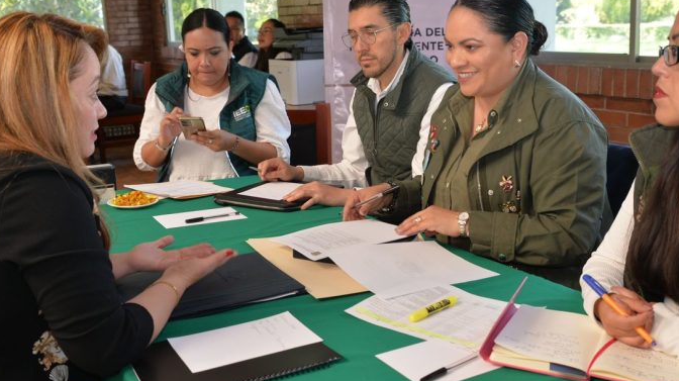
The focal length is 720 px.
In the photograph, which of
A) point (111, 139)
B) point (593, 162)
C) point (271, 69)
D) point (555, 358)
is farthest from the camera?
point (111, 139)

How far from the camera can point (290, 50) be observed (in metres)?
5.73

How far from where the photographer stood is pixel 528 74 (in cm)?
193

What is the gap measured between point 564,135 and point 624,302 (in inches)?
27.2

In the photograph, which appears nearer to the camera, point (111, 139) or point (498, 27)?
point (498, 27)

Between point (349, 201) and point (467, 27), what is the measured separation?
1.94 feet

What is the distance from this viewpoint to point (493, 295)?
146cm

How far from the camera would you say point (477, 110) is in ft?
6.74

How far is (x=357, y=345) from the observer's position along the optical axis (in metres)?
1.25

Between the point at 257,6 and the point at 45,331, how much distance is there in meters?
6.74

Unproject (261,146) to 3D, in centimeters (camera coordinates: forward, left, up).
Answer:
(301, 32, 19)

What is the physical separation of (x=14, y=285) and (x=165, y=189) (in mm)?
1453

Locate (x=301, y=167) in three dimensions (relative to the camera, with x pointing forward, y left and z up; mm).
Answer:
(2730, 142, 88)

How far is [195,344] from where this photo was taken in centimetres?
127

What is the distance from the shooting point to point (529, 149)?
1834mm

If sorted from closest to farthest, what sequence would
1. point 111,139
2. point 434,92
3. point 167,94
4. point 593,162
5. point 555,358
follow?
1. point 555,358
2. point 593,162
3. point 434,92
4. point 167,94
5. point 111,139

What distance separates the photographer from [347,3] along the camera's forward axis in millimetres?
4267

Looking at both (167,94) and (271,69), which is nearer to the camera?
(167,94)

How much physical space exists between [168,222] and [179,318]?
0.81 meters

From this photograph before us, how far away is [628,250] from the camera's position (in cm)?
139

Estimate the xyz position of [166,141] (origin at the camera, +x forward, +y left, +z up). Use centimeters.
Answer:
(283, 67, 19)

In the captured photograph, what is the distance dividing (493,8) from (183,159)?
5.21 feet

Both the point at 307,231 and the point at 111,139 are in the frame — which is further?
the point at 111,139
